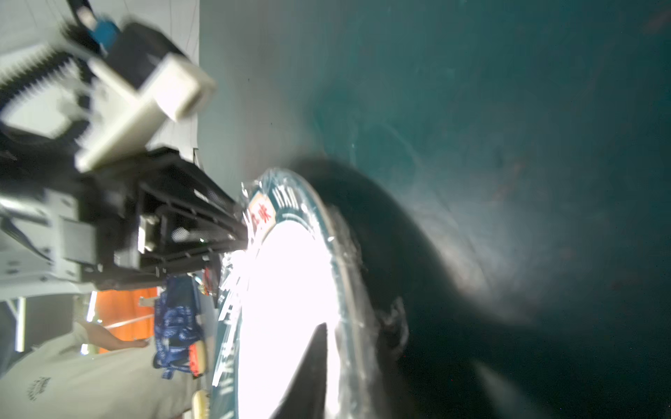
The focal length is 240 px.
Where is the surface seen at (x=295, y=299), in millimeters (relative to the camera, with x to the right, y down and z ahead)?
(-23, 50, 137)

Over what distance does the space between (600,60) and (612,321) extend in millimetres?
49

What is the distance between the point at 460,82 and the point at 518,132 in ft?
0.07

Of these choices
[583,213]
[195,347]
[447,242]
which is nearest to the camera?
[583,213]

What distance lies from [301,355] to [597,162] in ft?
0.45

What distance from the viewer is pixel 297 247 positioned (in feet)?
0.43

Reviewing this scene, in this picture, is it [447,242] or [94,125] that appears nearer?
[447,242]

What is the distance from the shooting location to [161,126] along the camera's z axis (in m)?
0.15

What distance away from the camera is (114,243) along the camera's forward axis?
150mm

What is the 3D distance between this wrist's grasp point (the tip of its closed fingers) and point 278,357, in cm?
7.7

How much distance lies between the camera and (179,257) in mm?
173

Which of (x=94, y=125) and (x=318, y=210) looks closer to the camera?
(x=318, y=210)

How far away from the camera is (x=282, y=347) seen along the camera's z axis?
146 mm

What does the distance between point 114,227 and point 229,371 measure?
12.5 centimetres

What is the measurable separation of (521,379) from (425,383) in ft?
0.11

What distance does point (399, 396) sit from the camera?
59 mm

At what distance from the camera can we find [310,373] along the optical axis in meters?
0.07

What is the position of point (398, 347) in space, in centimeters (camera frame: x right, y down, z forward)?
(2.4, 4.9, 8.8)

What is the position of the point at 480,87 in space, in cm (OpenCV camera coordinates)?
(3.9, -3.0, 6.4)

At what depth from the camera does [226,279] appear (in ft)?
0.66

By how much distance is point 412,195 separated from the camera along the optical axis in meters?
0.08

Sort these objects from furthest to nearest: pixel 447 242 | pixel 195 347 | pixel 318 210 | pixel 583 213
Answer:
pixel 195 347 > pixel 318 210 > pixel 447 242 > pixel 583 213

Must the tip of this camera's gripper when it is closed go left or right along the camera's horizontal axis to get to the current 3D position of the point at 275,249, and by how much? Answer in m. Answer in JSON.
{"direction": "left", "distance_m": 0.045}

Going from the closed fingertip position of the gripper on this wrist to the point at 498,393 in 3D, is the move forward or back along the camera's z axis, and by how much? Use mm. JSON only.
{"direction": "back", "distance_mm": 30}

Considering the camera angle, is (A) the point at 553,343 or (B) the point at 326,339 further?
(B) the point at 326,339

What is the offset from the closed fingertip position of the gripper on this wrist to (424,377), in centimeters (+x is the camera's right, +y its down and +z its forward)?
(2.6, 0.5, -1.1)
